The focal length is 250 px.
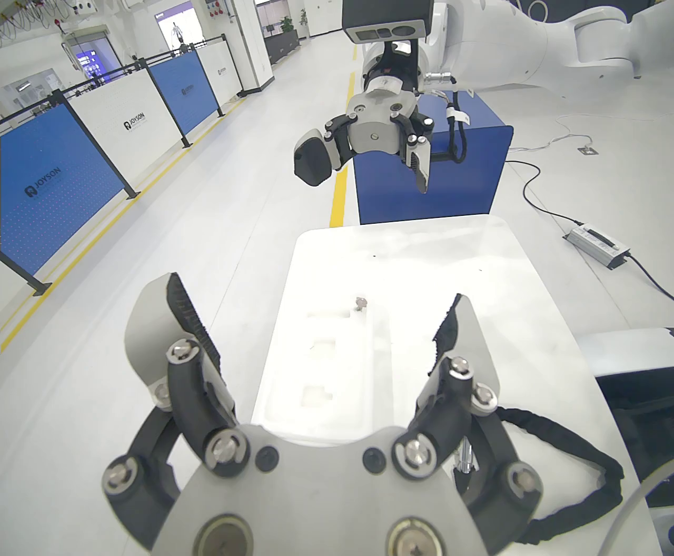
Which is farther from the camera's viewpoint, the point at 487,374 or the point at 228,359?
the point at 228,359

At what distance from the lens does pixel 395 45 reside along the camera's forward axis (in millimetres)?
246

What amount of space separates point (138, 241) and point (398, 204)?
7.684 feet

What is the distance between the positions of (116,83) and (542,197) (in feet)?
14.098

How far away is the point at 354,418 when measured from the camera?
39.9cm

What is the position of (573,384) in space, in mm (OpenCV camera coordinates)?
(420, 171, 392)

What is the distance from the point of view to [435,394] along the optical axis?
0.253 ft

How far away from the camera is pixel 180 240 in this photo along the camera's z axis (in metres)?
2.056

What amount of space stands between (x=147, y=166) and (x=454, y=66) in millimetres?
3962

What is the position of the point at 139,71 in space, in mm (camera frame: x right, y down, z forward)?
(-2306, -2655, 2923)

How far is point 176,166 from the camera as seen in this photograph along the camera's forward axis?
3332 mm

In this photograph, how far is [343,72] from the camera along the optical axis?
490.6 cm

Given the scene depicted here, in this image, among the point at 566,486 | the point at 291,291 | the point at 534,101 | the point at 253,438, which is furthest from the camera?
the point at 534,101

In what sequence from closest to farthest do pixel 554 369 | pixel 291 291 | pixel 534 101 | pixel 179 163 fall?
pixel 554 369 → pixel 291 291 → pixel 534 101 → pixel 179 163

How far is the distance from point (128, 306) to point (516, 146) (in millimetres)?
3235

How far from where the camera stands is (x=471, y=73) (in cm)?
29.1

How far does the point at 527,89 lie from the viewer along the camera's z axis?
2819 millimetres

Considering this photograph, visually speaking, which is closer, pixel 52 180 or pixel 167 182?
pixel 52 180

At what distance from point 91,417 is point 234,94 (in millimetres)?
6036

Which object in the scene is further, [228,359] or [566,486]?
[228,359]

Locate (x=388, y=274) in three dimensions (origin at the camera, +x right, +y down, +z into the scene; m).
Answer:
(0.167, -0.021, 0.634)

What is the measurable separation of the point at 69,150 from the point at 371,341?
131.28 inches

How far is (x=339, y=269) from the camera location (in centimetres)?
67.8
